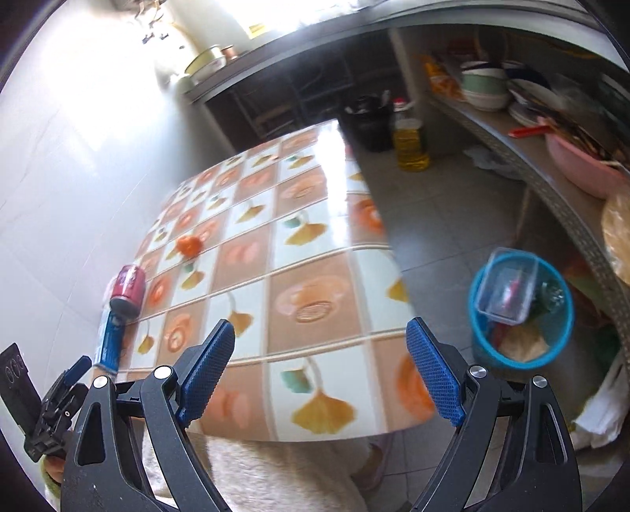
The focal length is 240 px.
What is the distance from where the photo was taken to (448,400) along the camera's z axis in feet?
0.209

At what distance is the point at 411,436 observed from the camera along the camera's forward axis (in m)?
0.429

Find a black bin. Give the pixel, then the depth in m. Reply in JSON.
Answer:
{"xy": [368, 126], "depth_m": 1.024}

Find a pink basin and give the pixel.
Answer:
(583,166)

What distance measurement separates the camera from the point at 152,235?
52.8 cm

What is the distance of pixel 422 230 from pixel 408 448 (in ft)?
2.178

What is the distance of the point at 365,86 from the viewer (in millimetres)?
1102

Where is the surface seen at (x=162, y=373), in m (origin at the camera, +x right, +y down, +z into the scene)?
(-0.055, 0.039, 0.063)

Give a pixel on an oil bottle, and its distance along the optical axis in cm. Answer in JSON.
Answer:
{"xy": [410, 146], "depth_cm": 90.2}

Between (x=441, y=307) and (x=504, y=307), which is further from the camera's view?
(x=441, y=307)

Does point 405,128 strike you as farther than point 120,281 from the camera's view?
Yes

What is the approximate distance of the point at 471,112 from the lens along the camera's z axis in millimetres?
511

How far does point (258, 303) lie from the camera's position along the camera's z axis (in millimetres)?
243

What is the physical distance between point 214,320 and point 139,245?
54.0cm

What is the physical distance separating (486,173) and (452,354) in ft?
3.439

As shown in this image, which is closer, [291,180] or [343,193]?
[343,193]

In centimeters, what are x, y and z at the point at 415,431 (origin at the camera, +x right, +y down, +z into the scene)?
(22.0, 40.2, 43.4)

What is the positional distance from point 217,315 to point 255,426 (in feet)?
0.450

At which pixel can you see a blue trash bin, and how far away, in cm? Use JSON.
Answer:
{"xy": [482, 311], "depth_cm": 37.0}

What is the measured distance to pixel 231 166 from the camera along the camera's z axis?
1.836 feet

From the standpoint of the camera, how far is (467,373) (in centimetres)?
6.6
